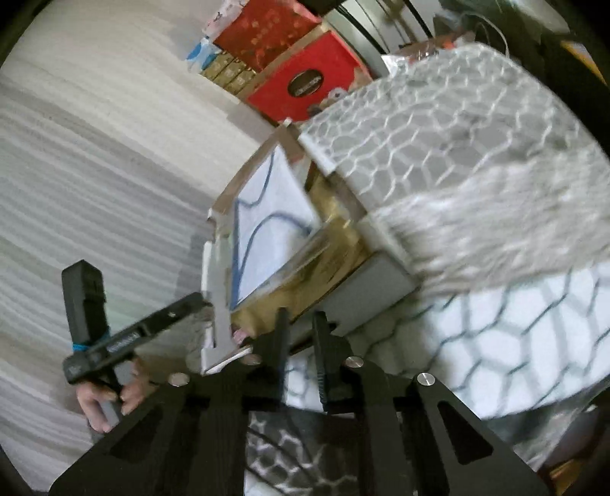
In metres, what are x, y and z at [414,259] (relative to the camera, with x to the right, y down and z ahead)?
(0.083, 0.004, 0.155)

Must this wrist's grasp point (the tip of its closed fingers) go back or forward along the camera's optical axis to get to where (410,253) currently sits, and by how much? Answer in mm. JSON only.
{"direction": "forward", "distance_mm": 30}

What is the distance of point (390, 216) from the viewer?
184 mm

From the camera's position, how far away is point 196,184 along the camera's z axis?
493 millimetres

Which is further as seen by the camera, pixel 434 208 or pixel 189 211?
pixel 189 211

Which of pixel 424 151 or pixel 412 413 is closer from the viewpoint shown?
pixel 412 413

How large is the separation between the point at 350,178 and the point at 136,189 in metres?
0.50

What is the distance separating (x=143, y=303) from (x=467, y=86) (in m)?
0.73

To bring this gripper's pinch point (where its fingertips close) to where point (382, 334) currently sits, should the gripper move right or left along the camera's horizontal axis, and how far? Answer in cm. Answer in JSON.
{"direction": "right", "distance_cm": 5.7}

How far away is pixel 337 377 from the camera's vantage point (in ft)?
0.24

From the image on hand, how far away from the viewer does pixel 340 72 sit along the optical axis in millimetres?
486

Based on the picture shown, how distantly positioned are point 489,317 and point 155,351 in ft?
2.09

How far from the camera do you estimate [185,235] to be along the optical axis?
57.0cm

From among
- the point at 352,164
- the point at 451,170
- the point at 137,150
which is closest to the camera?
the point at 451,170

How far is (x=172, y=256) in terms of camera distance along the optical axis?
550 mm

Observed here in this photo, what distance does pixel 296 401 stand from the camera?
172 mm

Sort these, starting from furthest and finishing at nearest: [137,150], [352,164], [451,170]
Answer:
[137,150]
[352,164]
[451,170]

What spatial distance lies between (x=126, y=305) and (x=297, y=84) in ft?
2.38

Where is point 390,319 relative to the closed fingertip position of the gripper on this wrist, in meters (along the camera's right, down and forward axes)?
(0.063, 0.010, 0.022)

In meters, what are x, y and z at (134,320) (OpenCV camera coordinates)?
(-0.403, 0.163, 0.453)

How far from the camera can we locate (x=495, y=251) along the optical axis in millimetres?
113

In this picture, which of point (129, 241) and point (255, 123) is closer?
point (129, 241)

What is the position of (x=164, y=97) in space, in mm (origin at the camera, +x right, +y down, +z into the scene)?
(-349, -404, 434)

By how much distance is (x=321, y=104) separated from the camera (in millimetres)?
587

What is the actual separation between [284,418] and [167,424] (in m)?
0.17

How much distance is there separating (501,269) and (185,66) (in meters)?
0.90

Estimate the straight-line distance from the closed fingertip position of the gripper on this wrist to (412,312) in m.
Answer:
0.08
